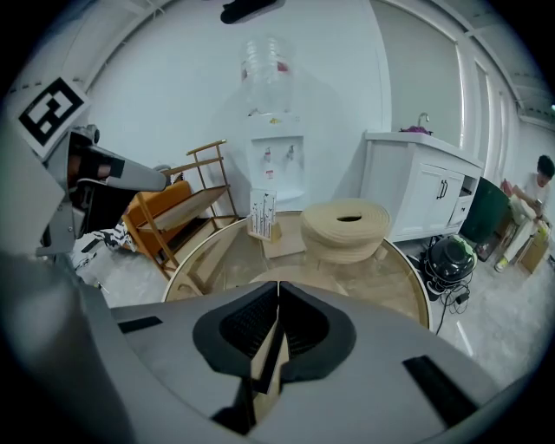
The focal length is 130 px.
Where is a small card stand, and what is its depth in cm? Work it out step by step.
Position in the image: (262, 215)
Opposite edges: (264, 190), (264, 240)
Size in the image = 240 - 190 = 50 px
Actual size ≈ 14.4 cm
Depth = focal length · actual size / size in the image = 130 · 14.4 / 50 = 37.4 cm
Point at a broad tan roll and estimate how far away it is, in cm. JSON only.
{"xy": [347, 227], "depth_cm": 24.4}
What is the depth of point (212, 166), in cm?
102.4
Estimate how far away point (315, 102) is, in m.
0.71
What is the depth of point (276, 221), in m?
0.35
